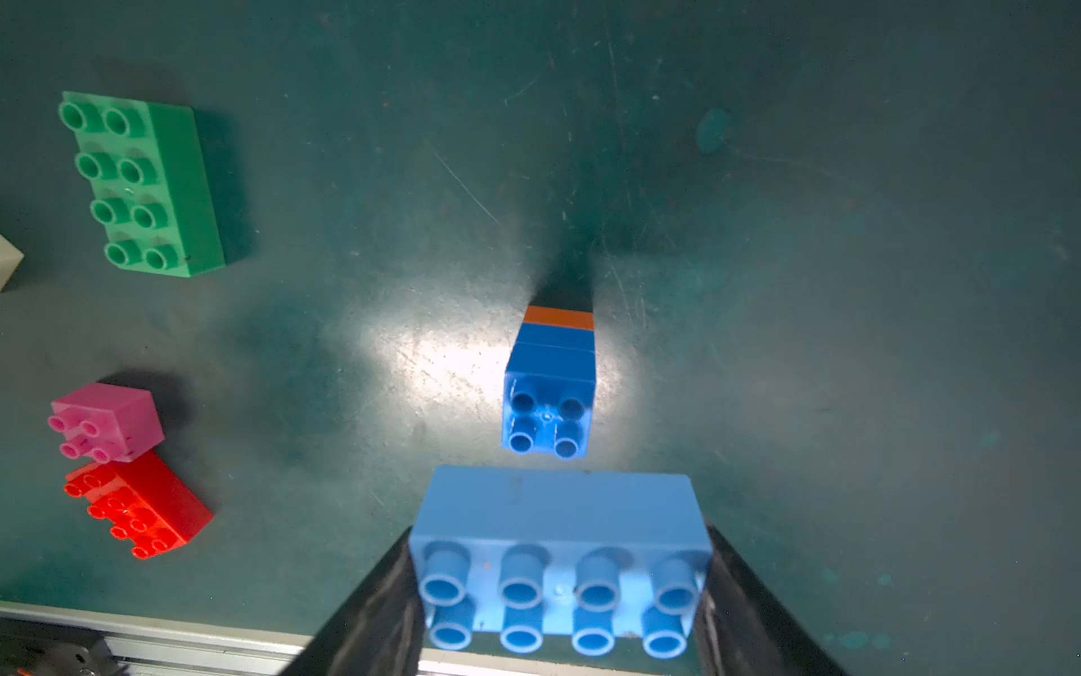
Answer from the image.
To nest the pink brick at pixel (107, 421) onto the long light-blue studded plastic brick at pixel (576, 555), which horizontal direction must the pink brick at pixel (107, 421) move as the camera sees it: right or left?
right
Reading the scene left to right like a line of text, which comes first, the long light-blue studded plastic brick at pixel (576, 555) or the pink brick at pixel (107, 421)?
the pink brick
